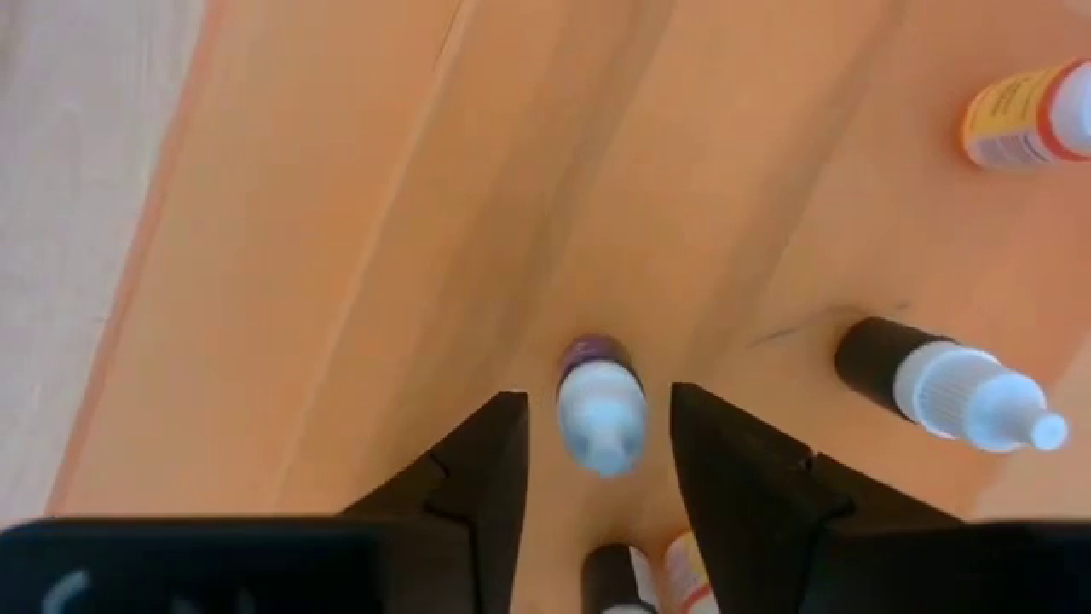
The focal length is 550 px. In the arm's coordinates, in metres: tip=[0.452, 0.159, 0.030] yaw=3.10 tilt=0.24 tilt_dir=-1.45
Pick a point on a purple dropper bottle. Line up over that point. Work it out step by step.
Purple dropper bottle: at (599, 398)
Where the gripper would land: (603, 403)
Gap right in the image ≈ -0.001 m
Gap up in the image ≈ 0.006 m
Image right, in the arm's axes = (cos(yaw), sin(yaw)) = (cos(3.10), sin(3.10)) = (-0.999, 0.042)
Image up, in the arm's axes = (-sin(yaw), cos(yaw)) = (-0.042, -0.999)
Move = gap right × image right + gap up × image up = -0.001 × (-0.999, 0.042) + 0.006 × (-0.042, -0.999) = (0.001, -0.006) m
New position = tip + move = (0.452, 0.159) + (0.001, -0.006) = (0.453, 0.153) m
Distance to move = √(0.001² + (-0.006)²) = 0.006 m
Lined up to begin with (within 0.02 m)? 0.006 < 0.02, so yes
